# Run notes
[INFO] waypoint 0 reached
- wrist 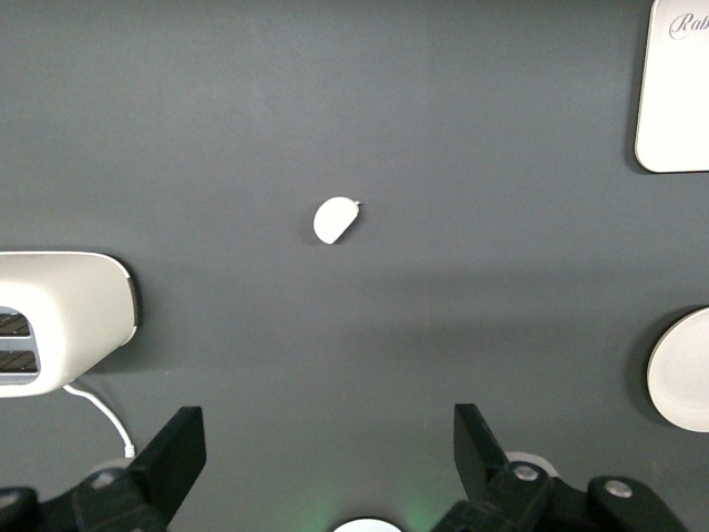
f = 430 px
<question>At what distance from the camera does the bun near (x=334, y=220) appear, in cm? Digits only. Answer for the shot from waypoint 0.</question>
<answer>54.0</answer>
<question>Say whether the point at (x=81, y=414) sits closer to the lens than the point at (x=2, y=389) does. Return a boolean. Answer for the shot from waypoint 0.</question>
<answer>False</answer>
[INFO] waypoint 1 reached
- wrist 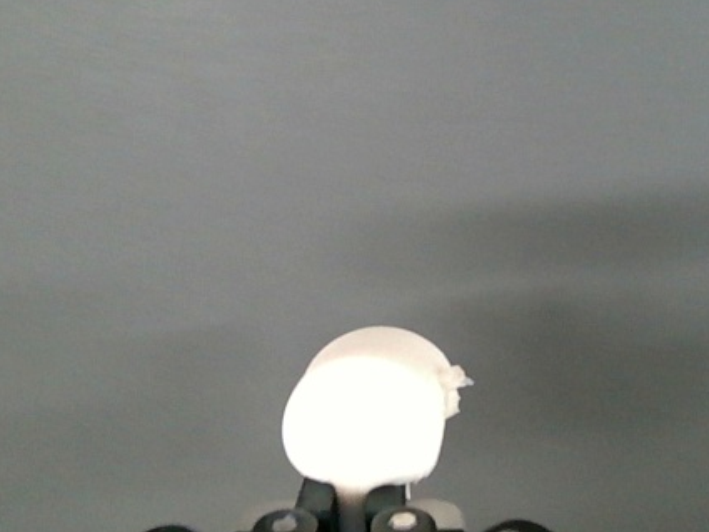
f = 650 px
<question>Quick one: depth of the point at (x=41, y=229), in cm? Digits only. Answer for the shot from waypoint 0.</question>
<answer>57.4</answer>
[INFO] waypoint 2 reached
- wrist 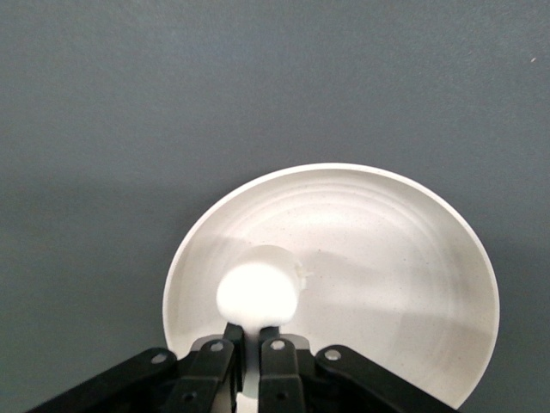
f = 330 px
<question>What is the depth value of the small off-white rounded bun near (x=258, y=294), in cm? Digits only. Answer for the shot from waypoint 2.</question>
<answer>13.4</answer>
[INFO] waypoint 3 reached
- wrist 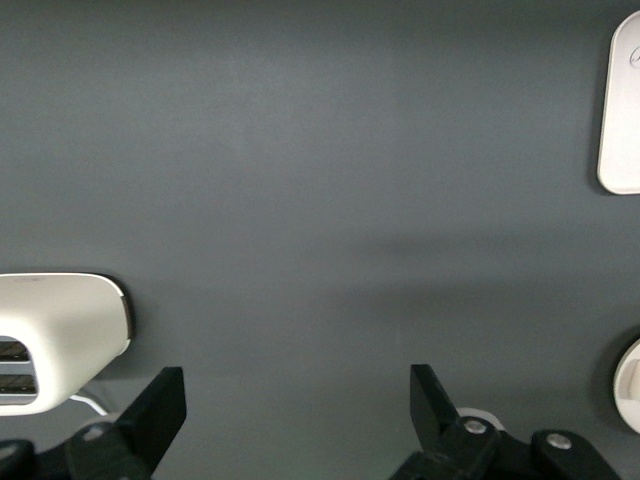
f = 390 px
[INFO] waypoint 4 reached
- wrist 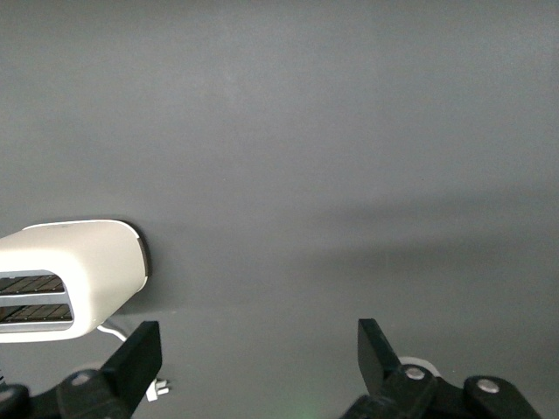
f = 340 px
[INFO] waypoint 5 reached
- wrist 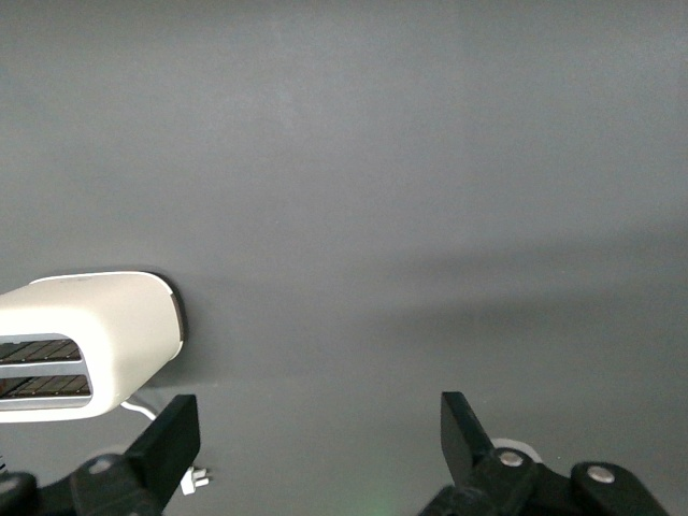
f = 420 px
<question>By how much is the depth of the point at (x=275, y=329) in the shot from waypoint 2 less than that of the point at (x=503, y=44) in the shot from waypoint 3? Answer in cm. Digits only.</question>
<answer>34.8</answer>
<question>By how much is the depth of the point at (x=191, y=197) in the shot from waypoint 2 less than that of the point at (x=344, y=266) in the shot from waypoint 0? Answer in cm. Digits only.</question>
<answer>37.6</answer>
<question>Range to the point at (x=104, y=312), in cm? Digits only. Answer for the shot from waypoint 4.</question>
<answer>47.2</answer>
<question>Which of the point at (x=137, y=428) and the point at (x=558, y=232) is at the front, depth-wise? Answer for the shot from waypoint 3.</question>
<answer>point at (x=137, y=428)</answer>
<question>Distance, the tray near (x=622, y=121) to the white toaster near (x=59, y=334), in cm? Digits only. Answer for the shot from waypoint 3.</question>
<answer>73.9</answer>
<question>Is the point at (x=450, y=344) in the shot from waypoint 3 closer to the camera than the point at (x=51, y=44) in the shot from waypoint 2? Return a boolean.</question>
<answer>False</answer>
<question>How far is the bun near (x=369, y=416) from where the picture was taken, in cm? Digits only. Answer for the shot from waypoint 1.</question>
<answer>13.5</answer>
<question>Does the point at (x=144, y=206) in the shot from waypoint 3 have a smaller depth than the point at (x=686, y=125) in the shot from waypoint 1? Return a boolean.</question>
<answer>False</answer>
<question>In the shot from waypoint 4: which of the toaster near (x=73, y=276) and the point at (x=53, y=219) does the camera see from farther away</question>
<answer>point at (x=53, y=219)</answer>
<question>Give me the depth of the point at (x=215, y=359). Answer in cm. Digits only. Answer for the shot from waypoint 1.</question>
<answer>29.7</answer>
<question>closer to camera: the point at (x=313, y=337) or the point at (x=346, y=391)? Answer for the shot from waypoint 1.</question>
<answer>point at (x=346, y=391)</answer>
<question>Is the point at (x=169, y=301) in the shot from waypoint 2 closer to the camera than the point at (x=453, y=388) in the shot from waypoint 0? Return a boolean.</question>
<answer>True</answer>
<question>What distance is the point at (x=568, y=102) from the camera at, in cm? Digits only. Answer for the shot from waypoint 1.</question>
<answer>25.5</answer>
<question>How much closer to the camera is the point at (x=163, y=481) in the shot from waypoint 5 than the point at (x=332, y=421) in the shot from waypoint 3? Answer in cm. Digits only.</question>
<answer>49.8</answer>
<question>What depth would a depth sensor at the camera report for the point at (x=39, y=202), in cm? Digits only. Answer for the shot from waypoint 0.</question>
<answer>56.5</answer>
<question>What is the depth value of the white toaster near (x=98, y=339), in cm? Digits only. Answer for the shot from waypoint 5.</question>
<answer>42.7</answer>
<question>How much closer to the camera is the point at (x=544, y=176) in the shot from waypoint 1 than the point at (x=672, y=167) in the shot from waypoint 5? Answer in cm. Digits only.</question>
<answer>22.0</answer>
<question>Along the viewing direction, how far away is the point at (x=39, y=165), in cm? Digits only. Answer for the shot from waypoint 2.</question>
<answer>21.2</answer>
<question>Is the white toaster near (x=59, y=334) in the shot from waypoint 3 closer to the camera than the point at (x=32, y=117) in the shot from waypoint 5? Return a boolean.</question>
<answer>True</answer>
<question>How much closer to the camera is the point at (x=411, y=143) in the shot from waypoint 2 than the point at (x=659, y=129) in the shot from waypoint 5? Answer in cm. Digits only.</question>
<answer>27.9</answer>
